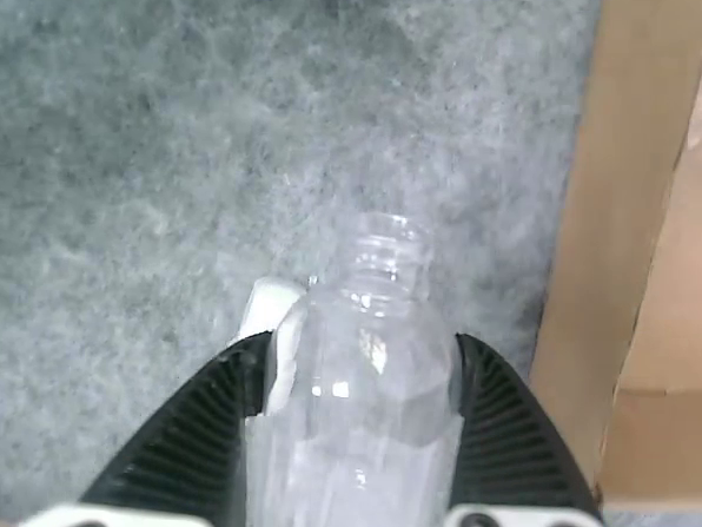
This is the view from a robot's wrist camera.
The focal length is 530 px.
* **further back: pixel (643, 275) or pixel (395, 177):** pixel (395, 177)
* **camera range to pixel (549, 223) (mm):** 172
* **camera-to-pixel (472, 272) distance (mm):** 178
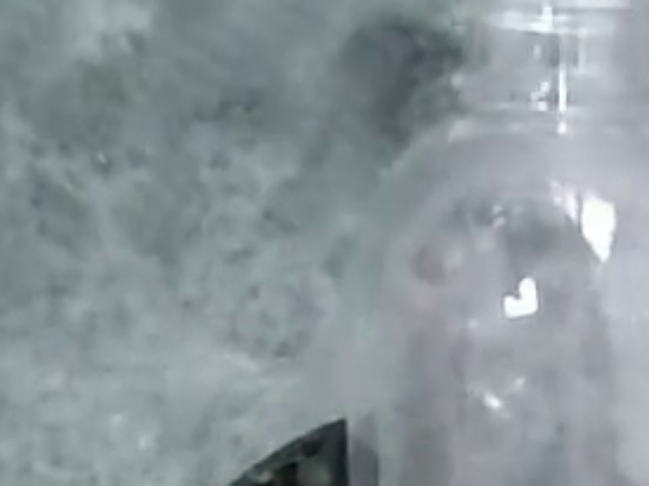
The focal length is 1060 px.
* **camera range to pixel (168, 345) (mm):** 129
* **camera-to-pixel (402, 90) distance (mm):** 123
